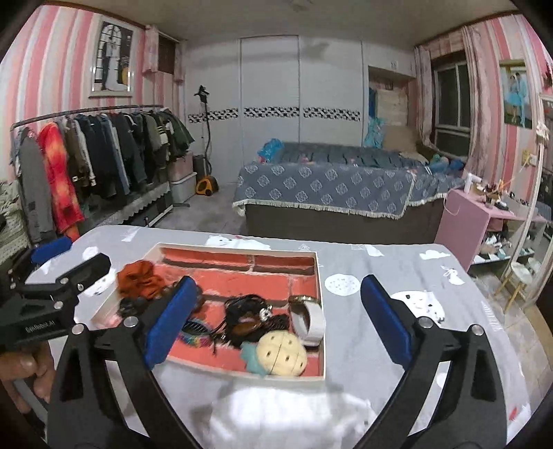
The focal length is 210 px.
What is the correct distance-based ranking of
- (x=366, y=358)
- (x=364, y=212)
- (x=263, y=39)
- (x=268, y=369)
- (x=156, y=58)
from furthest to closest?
(x=263, y=39) → (x=156, y=58) → (x=364, y=212) → (x=366, y=358) → (x=268, y=369)

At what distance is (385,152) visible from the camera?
2752 millimetres

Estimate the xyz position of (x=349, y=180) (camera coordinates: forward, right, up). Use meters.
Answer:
(1.381, 0.504, 0.270)

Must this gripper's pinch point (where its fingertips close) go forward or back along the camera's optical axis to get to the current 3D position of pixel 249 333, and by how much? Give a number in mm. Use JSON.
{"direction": "forward", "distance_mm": 98}

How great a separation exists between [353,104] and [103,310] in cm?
357.0

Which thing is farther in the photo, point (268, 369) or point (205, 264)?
point (205, 264)

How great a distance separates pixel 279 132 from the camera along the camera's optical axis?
3169 mm

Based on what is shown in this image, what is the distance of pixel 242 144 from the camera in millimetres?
3289

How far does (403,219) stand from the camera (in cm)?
144.5

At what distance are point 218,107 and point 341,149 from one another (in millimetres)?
2061

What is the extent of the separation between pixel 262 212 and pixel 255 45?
291.1 centimetres

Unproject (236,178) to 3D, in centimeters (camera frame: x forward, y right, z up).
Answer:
(350.2, -66.6, 69.2)

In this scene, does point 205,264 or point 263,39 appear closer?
point 205,264

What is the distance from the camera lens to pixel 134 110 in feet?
5.69

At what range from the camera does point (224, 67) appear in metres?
2.74

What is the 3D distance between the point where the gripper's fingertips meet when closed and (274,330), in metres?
0.13

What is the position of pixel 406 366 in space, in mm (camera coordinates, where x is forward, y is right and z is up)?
(53, 48, -53)

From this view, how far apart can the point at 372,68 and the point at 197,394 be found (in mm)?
3891

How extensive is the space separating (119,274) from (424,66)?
3737 millimetres

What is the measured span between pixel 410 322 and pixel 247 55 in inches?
146.83

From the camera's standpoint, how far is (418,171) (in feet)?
4.83

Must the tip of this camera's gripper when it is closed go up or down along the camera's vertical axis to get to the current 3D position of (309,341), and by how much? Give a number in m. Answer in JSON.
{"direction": "down", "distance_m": 0.103}

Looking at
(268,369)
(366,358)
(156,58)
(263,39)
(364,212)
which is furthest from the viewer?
(263,39)

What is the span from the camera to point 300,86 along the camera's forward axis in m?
2.82

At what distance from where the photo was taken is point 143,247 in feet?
1.46

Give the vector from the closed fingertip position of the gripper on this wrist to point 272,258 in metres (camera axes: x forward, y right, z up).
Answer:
(0.262, -0.008, -0.034)

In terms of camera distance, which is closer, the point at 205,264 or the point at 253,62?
the point at 205,264
